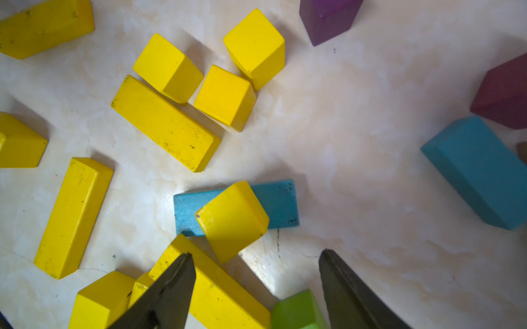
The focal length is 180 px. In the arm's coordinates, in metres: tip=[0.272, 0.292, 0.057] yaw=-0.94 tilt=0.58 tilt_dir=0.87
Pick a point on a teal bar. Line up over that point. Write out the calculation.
Teal bar: pixel (280, 200)
Spot straight below the gripper: (267, 235)
Offset right in the picture: about 0.010 m
Offset up in the picture: about 0.027 m
Picture right, in the arm's axes = (cos(yaw), sin(yaw)) = (cos(-0.94), sin(-0.94)) = (0.590, -0.808)
Picture up, in the arm's axes = (-sin(yaw), cos(yaw)) = (0.808, 0.590)
Move = offset right * picture right + offset up * picture up = 0.010 * (0.590, -0.808) + 0.027 * (0.808, 0.590) = (0.028, 0.008) m
New position = tip + move = (0.272, 0.292) + (0.028, 0.008) = (0.300, 0.300) m
Distance to move = sqrt(0.028^2 + 0.008^2) = 0.029 m
Already lined up (within 0.02 m)? 0.029 >= 0.02, so no
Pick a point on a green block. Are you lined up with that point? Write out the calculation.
Green block: pixel (296, 311)
Spot straight below the gripper: (267, 235)
Offset right in the picture: about 0.021 m
Offset up in the picture: about -0.040 m
Picture right, in the arm's axes = (cos(yaw), sin(yaw)) = (cos(-0.94), sin(-0.94)) = (0.590, -0.808)
Picture up, in the arm's axes = (-sin(yaw), cos(yaw)) = (0.808, 0.590)
Move = offset right * picture right + offset up * picture up = 0.021 * (0.590, -0.808) + (-0.040) * (0.808, 0.590) = (-0.020, -0.041) m
New position = tip + move = (0.272, 0.292) + (-0.020, -0.041) = (0.252, 0.251) m
Distance to move = sqrt((-0.020)^2 + (-0.041)^2) = 0.046 m
Lined up (within 0.02 m)? 0.046 >= 0.02, so no
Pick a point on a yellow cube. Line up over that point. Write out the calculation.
Yellow cube: pixel (232, 215)
Spot straight below the gripper: (267, 235)
Offset right in the picture: about -0.015 m
Offset up in the picture: about 0.021 m
Picture right, in the arm's axes = (cos(yaw), sin(yaw)) = (cos(-0.94), sin(-0.94)) = (0.590, -0.808)
Picture up, in the arm's axes = (-sin(yaw), cos(yaw)) = (0.808, 0.590)
Move = offset right * picture right + offset up * picture up = -0.015 * (0.590, -0.808) + 0.021 * (0.808, 0.590) = (0.008, 0.025) m
New position = tip + move = (0.272, 0.292) + (0.008, 0.025) = (0.280, 0.317) m
Distance to move = sqrt(0.008^2 + 0.025^2) = 0.026 m
Already lined up (within 0.02 m)? 0.026 >= 0.02, so no
